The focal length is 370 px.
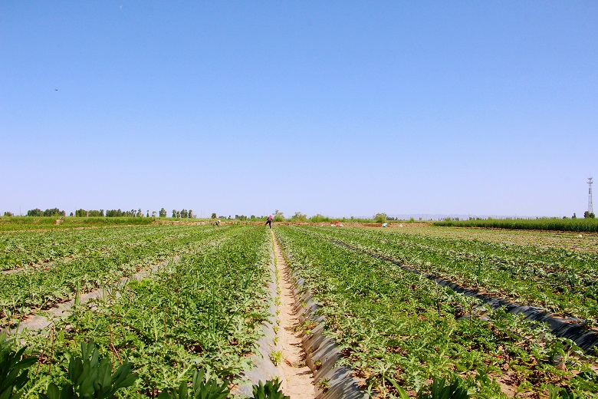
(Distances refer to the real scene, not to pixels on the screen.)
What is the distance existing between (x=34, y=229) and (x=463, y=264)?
36581mm

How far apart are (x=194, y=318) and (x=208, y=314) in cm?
19

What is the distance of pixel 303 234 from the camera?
93.9 feet

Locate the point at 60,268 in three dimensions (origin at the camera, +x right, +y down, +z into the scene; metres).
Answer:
(-5.86, 1.70, 9.05)

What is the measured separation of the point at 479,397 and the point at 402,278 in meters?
5.79

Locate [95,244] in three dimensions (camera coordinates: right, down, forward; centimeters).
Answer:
(-951, 210, 1723)

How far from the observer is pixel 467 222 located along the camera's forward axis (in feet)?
205

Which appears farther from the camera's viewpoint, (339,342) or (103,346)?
(339,342)

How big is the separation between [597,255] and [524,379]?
14903 mm

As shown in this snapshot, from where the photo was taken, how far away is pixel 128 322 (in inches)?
187

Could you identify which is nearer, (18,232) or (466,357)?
(466,357)

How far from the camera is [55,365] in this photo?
345 cm

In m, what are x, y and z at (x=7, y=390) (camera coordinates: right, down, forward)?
(-1.36, 0.89, 1.72)

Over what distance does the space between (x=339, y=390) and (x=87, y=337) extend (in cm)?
292

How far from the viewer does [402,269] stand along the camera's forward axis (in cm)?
1085

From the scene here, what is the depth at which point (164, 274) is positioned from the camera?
873cm

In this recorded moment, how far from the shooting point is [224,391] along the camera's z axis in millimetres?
1877

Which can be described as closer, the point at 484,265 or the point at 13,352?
the point at 13,352

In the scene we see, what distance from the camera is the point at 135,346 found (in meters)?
4.25

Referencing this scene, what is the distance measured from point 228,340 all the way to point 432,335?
277 centimetres

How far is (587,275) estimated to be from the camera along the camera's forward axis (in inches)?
390

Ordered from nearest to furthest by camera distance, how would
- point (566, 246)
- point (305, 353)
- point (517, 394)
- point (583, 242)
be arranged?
point (517, 394) → point (305, 353) → point (566, 246) → point (583, 242)

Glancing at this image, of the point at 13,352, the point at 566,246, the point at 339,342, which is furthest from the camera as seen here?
the point at 566,246
